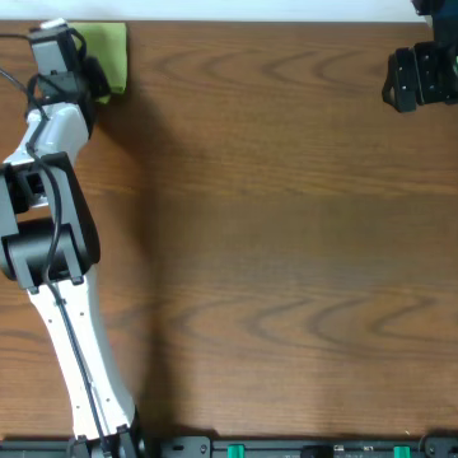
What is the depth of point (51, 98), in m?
0.79
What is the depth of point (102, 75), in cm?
94.7
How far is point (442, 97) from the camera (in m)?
0.62
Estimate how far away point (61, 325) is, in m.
0.64
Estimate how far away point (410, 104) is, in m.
0.64
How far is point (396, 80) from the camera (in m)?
0.64
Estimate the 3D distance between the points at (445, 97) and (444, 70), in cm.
2.9
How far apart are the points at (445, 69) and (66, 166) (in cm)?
41.0
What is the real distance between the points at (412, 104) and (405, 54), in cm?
5.5
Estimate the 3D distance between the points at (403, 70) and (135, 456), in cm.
53.8
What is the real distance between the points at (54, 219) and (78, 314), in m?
0.11
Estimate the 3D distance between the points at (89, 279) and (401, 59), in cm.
42.4
